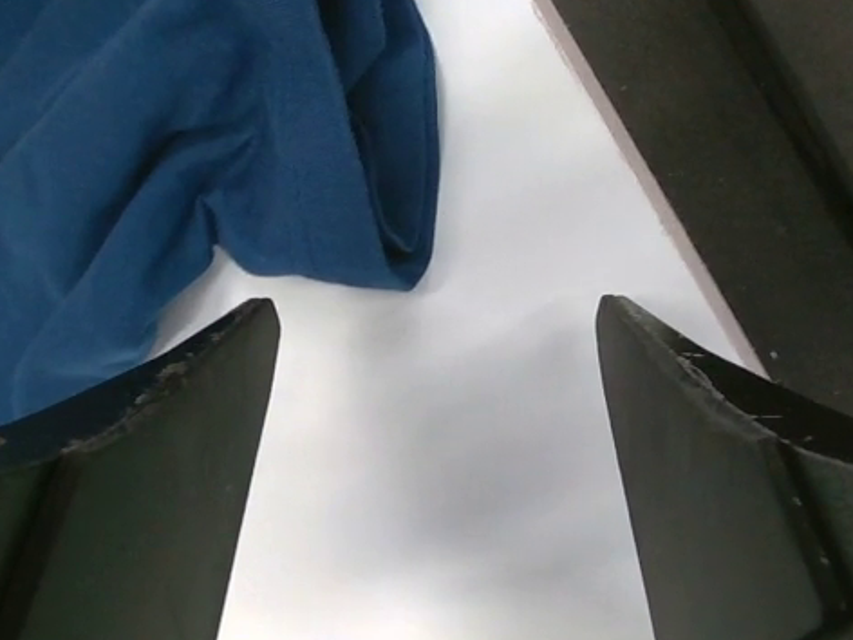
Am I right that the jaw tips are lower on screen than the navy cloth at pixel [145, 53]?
yes
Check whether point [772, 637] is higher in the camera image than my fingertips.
no
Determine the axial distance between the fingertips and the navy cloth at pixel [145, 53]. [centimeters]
approximately 6 centimeters
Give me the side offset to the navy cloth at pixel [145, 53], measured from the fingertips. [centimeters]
7 centimeters left
